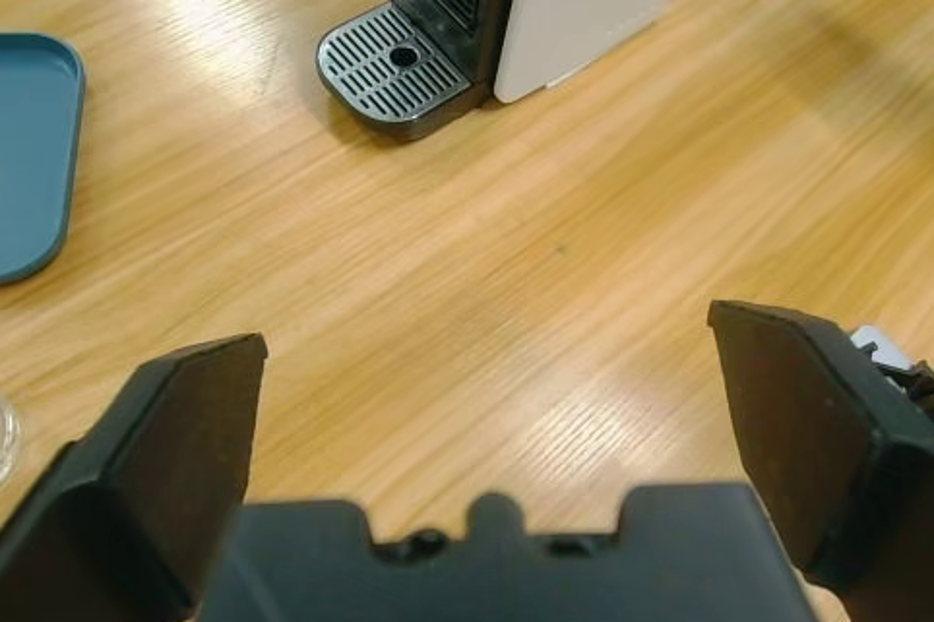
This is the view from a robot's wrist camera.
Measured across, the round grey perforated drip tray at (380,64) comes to 8 centimeters.
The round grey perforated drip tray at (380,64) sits 36 centimeters from the camera.
